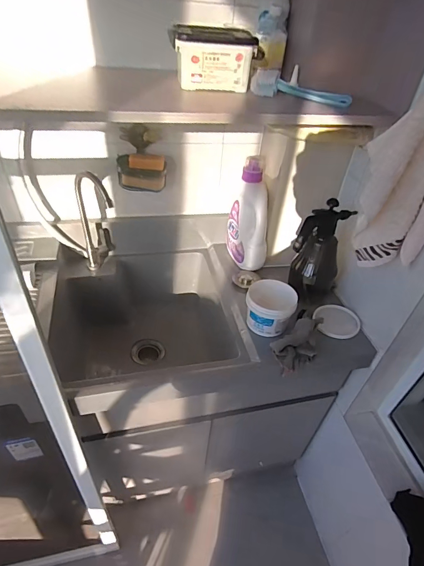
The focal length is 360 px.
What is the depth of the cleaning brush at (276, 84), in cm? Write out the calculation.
Opposite edges: (250, 80), (351, 96)
Physical size parallel to the image plane ≈ 22.2 cm
Size in pixels = √((351 − 250)² + (96 − 80)²) = 102 px
Distance = focal length × physical size / size in pixels = 360 × 22.2 / 102 = 78.4 cm
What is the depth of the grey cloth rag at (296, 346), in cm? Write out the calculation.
Opposite edges: (323, 319), (279, 365)
Physical size parallel to the image plane ≈ 15.5 cm
Size in pixels = √((323 − 279)² + (365 − 319)²) = 64 px
Distance = focal length × physical size / size in pixels = 360 × 15.5 / 64 = 87.2 cm
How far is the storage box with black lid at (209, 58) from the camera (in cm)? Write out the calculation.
Opposite edges: (176, 55), (262, 55)
Physical size parallel to the image plane ≈ 18.6 cm
Size in pixels = 262 − 176 = 86 px
Distance = focal length × physical size / size in pixels = 360 × 18.6 / 86 = 77.9 cm
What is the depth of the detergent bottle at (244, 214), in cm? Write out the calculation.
Opposite edges: (250, 156), (247, 271)
Physical size parallel to the image plane ≈ 34.3 cm
Size in pixels = √((250 − 247)² + (271 − 156)²) = 115 px
Distance = focal length × physical size / size in pixels = 360 × 34.3 / 115 = 107.4 cm
